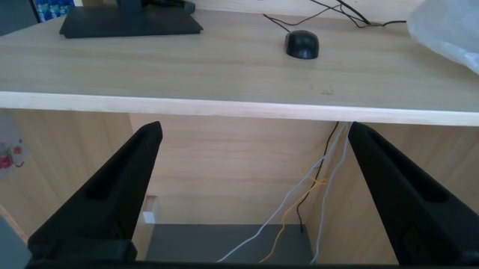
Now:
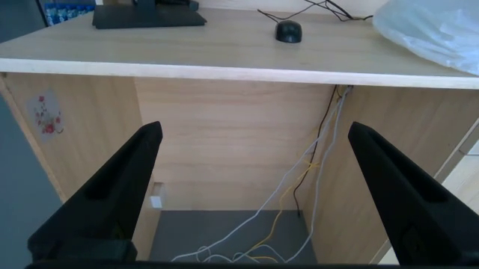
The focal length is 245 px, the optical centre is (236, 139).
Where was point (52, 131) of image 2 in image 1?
[9, 165]
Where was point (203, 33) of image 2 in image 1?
[199, 45]
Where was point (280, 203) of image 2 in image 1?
[283, 218]
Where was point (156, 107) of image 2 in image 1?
[148, 118]
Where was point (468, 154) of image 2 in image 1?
out of view
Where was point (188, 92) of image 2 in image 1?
hidden
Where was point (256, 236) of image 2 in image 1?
[256, 254]
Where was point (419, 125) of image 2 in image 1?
[451, 154]
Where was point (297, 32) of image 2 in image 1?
[313, 45]
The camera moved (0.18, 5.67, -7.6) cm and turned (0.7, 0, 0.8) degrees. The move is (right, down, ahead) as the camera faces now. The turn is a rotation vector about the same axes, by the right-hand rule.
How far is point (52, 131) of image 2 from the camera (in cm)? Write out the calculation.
Match in image 1: (9, 165)
Lens distortion: small
With the camera's turn undone = (9, 165) rotated by (-0.7, 0, -0.8) degrees = (9, 171)
Disparity in x = 9 - 52 = -43 px
Pixels from centre = 9 - 236 = -227 px
Depth = (focal length * move right - pixels from centre * move ahead) / disparity = (245 * 0.18 - (-227) * (-7.6)) / (-43) = (44.1 - 1725.2) / (-43) = -1681.1 / (-43) = 39.1 cm
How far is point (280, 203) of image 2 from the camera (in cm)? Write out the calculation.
Match in image 1: (283, 218)
Lens distortion: small
With the camera's turn undone = (283, 218) rotated by (-0.7, 0, -0.8) degrees = (284, 221)
Disparity in y = 221 - 203 = 18 px
Pixels from centre = 221 - 139 = 82 px
Depth = (focal length * move down - pixels from centre * move ahead) / disparity = (245 * 5.67 - 82 * (-7.6)) / 18 = (1389.15 - (-623.2)) / 18 = 2012.35 / 18 = 111.8 cm
